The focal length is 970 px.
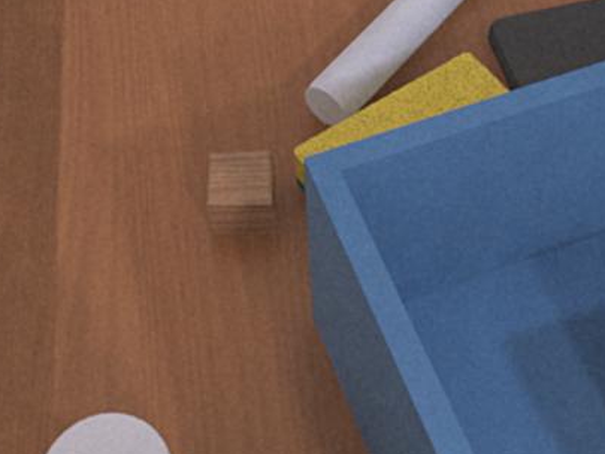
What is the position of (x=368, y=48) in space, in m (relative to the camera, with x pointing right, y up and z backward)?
(0.031, 0.085, -0.456)

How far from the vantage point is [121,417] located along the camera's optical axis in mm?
304

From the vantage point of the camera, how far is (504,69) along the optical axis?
47.3 cm

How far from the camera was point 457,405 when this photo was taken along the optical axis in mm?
390

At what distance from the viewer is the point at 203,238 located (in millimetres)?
436

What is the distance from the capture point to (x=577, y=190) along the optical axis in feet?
1.25

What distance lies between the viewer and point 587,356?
0.40 metres

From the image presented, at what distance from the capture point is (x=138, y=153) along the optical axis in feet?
1.51

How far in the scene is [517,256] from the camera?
41.4 centimetres

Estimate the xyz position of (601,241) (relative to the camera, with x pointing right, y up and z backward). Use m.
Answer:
(0.131, -0.006, -0.425)

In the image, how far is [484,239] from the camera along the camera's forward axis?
389mm
